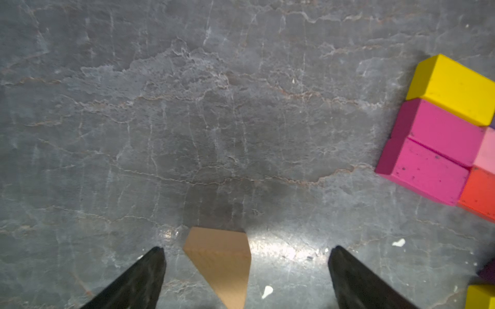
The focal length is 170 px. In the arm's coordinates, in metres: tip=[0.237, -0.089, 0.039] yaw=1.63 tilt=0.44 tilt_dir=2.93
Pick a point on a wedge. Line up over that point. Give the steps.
Wedge: at (221, 263)
Going straight down, the gripper lands at: (240, 230)
Gap right in the image ≈ -0.014 m
Gap up in the image ≈ -0.008 m
Image right, in the arm's axes = (cos(yaw), sin(yaw)) = (cos(1.63), sin(1.63)) = (-0.059, 0.998)
Image up, in the arm's axes = (-sin(yaw), cos(yaw)) = (-0.998, -0.059)
Move = gap right · image right + gap up · image up = -0.014 · (-0.059, 0.998) + (-0.008) · (-0.998, -0.059) = (0.009, -0.013) m
Goal = tip + move = (0.237, -0.089) + (0.009, -0.013) = (0.246, -0.102) m
Length of the move = √(0.009² + (-0.013)²) = 0.016 m
Lined up before the move (within 0.02 m)? 0.016 < 0.02, so yes
